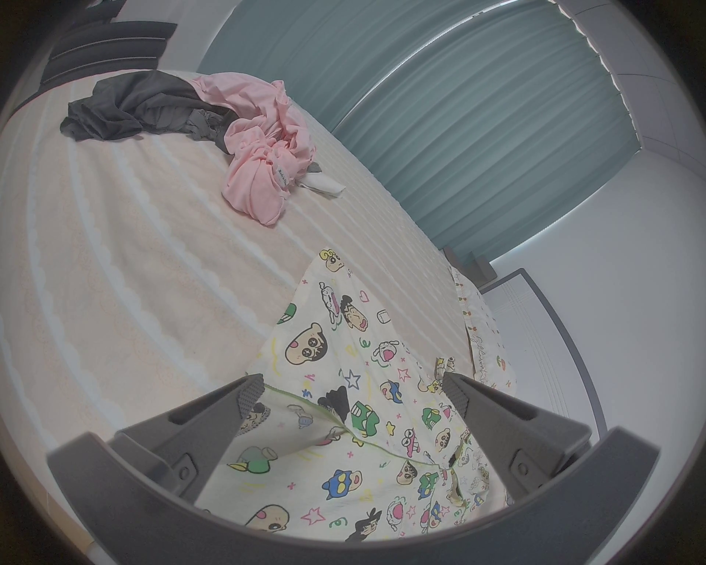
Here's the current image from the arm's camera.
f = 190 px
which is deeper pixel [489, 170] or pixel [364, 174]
Looks like pixel [489, 170].
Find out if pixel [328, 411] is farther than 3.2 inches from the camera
yes
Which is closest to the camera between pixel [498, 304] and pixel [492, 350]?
Pixel [492, 350].
